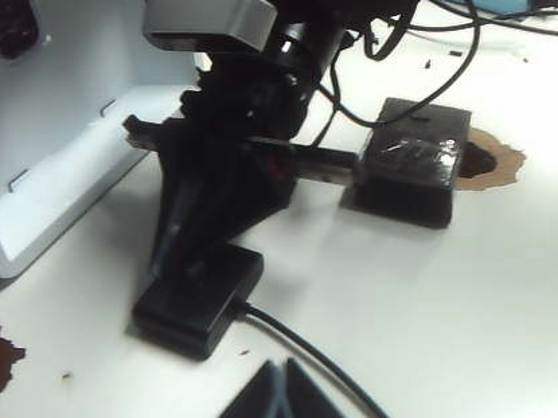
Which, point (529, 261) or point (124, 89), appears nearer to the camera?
point (529, 261)

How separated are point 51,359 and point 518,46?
0.501 m

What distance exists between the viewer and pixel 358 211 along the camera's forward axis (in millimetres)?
428

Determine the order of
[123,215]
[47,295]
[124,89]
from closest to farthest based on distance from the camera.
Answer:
[47,295] → [123,215] → [124,89]

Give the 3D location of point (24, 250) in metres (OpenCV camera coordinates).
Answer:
(-0.162, 0.027, 0.389)

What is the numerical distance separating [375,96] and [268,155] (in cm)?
23.9

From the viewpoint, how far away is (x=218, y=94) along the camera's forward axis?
13.50 inches

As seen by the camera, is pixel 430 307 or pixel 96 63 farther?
pixel 96 63

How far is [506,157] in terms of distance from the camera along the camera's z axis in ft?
1.546

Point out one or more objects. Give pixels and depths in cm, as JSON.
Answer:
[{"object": "box", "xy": [198, 296], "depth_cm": 34.3}]

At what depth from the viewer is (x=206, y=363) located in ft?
1.100

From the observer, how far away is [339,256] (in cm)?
39.7

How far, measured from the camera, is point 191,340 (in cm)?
33.0

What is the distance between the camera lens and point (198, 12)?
11.73 inches

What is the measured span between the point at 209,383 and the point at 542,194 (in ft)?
0.895

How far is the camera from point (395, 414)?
311mm

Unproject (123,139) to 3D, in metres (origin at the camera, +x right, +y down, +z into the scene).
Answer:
(-0.119, -0.053, 0.469)

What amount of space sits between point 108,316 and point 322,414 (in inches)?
12.08
